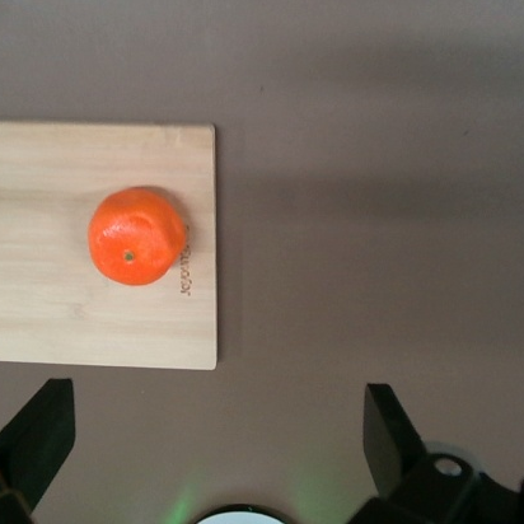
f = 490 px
Q: Given that the pale board near (8,193) won't move, must the orange near (137,237) go left or right to reach it?
A: left
Q: In the photo, which way is away from the pale board near (8,193) for the gripper, vertically speaking?
A: down
Q: Does pushing the gripper 6.1 inches ahead make its fingertips overshoot the pale board near (8,193)?
A: Nope
